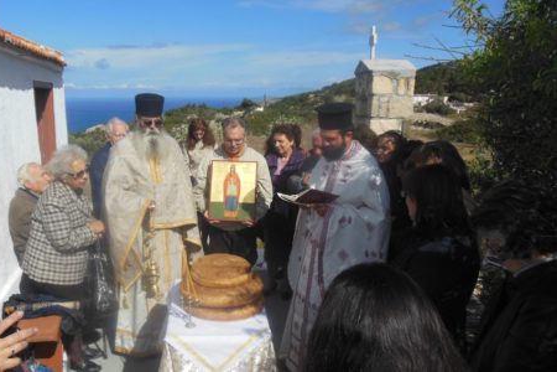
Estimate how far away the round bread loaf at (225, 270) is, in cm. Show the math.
Opposite edges: (189, 270), (251, 270)
True size ≈ 39.1 cm
Size in pixels = 251 − 189 = 62 px
Focal length ≈ 480 px
Distance = focal length × true size / size in pixels = 480 × 39.1 / 62 = 302.7 cm
